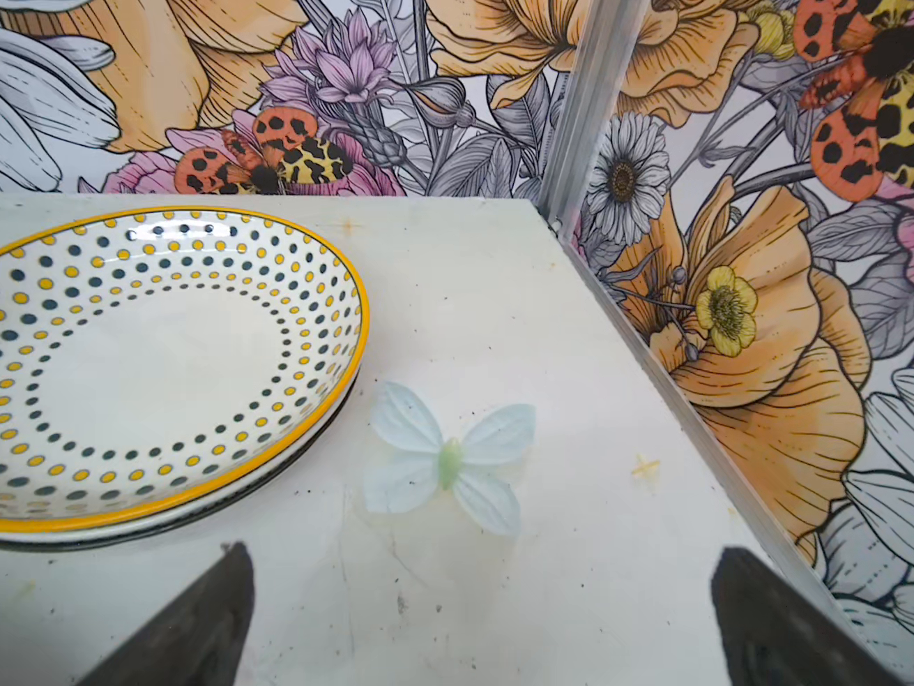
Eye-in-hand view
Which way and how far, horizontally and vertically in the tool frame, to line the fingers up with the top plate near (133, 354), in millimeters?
left 186 mm and down 46 mm
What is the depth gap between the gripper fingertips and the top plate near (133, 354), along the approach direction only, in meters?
0.155 m
